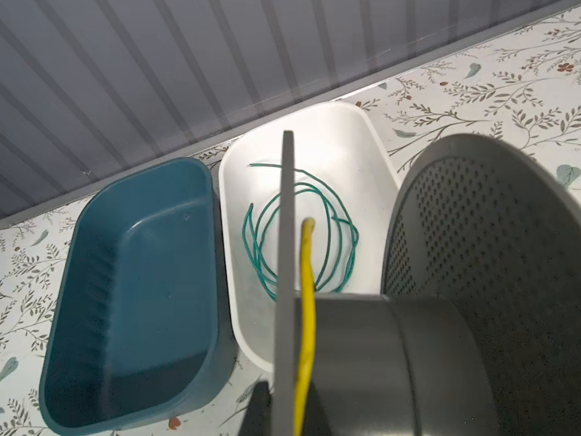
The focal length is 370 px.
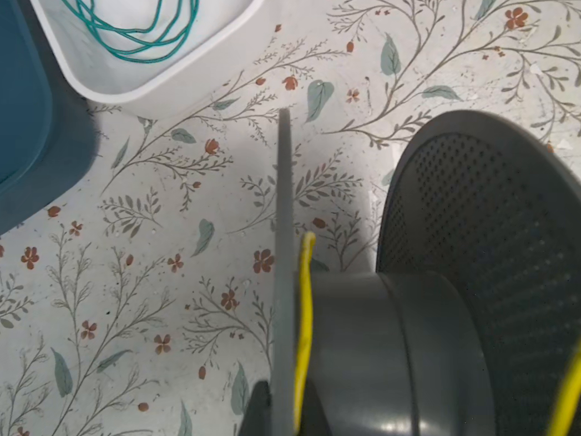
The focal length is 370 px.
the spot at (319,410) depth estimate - 8.6 centimeters
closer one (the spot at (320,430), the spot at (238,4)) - the spot at (320,430)
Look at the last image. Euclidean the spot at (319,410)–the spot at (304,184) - 20.0 centimeters
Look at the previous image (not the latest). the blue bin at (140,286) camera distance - 42.2 centimeters
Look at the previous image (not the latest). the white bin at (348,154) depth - 42.4 centimeters
